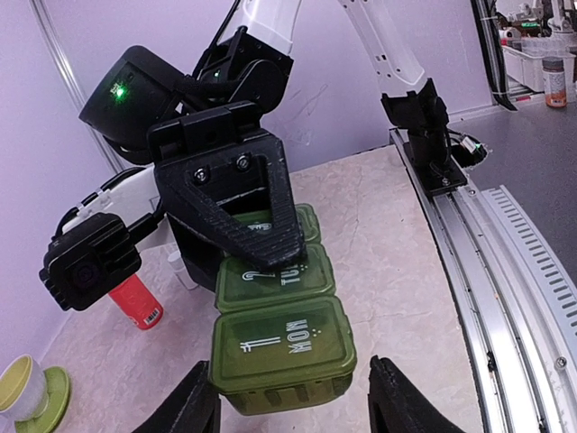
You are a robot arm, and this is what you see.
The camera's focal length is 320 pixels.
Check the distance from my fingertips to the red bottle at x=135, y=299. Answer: 0.399 metres.
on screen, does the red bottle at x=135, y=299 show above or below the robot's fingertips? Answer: Above.
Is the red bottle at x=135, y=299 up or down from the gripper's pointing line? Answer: Down.
